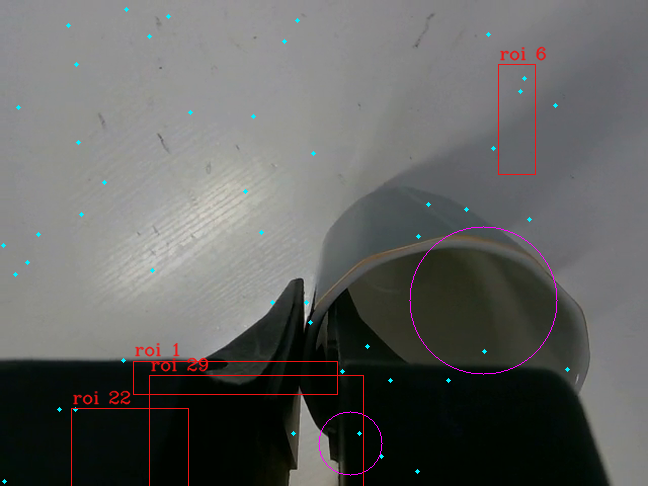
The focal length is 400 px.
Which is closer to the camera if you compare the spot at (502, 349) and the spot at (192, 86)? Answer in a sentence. The spot at (502, 349) is in front.
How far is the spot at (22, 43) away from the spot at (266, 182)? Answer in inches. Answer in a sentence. I get 6.0 inches.
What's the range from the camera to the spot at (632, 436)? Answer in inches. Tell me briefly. About 9.5 inches.
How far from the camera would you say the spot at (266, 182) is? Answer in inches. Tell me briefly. 8.8 inches, roughly.
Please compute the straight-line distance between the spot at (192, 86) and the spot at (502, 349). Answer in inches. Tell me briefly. Straight line: 7.9 inches.
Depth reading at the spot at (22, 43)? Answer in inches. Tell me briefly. Somewhere near 8.5 inches.
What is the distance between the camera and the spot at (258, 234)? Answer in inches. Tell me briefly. 9.1 inches, roughly.
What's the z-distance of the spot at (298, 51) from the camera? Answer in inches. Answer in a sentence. It's roughly 8.1 inches from the lens.
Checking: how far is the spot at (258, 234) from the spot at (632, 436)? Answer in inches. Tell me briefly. Around 10.1 inches, point to point.
